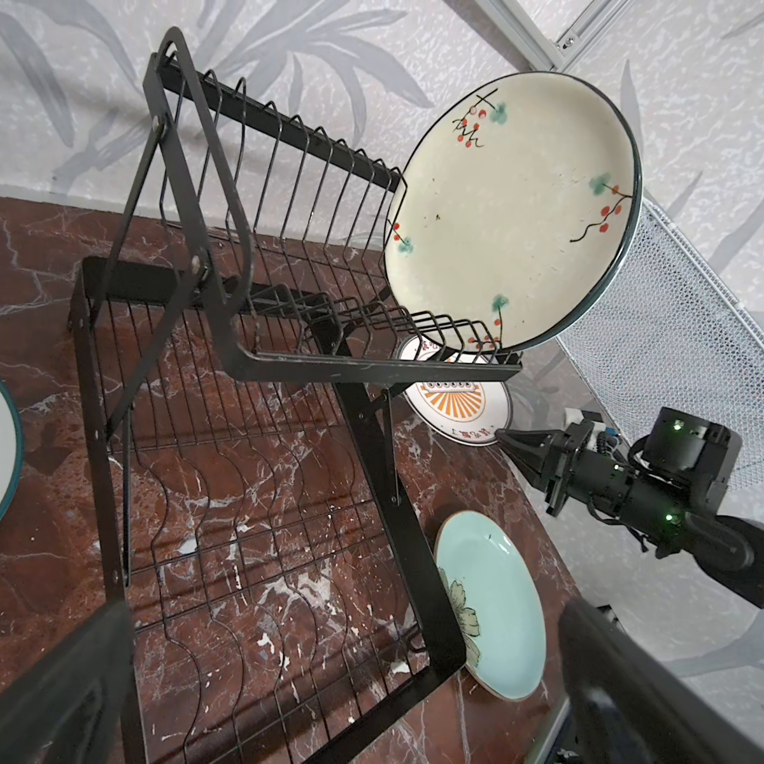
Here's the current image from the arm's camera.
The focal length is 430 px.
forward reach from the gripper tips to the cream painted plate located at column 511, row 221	28.5 centimeters.
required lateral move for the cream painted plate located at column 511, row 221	Right.
